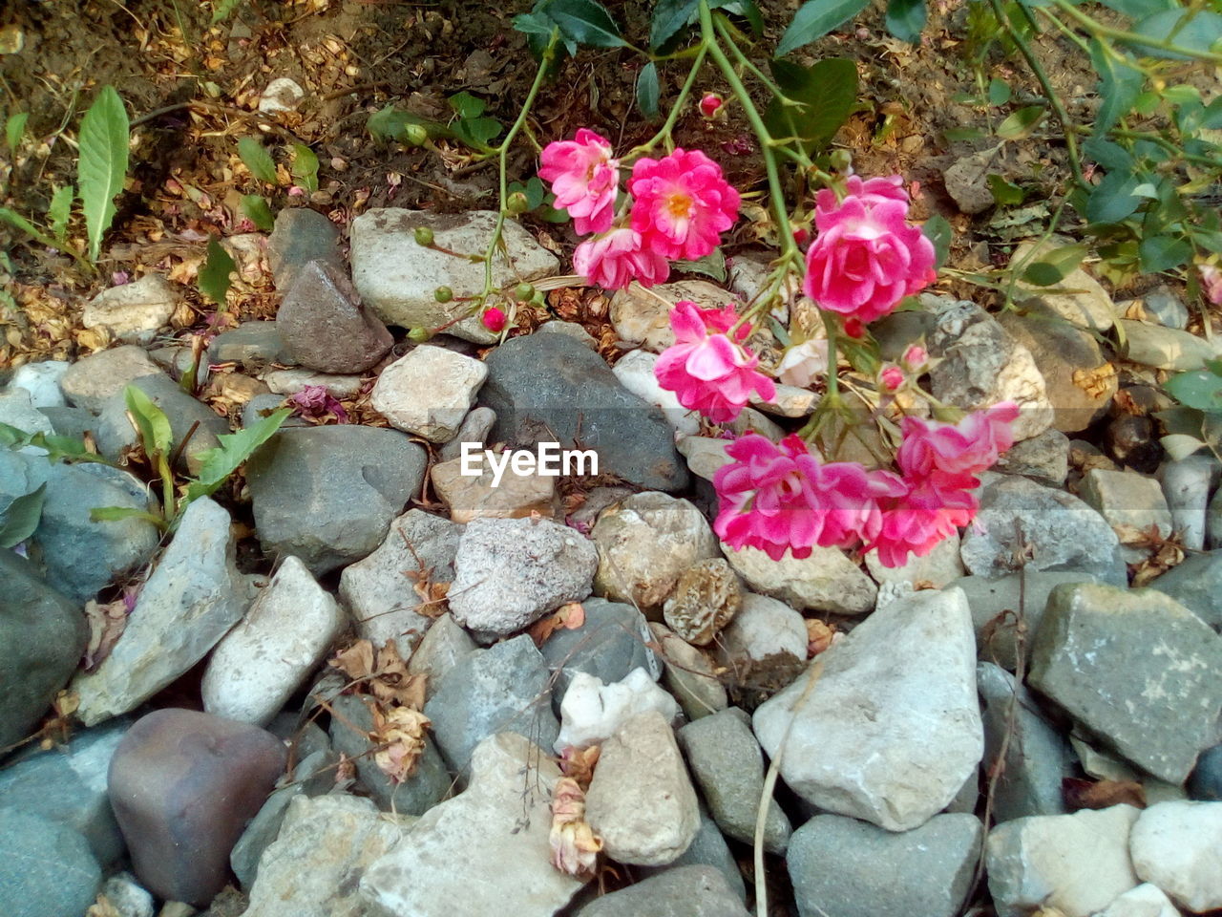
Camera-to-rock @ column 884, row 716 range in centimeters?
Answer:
41.3
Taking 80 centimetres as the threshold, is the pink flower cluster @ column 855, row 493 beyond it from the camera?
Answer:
No
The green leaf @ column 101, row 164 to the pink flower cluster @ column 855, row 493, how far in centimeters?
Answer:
45.0
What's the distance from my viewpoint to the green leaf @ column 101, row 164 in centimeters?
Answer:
60.6
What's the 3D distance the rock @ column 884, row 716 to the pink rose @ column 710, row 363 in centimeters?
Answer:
14.5
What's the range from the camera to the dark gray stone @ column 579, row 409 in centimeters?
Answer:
54.1
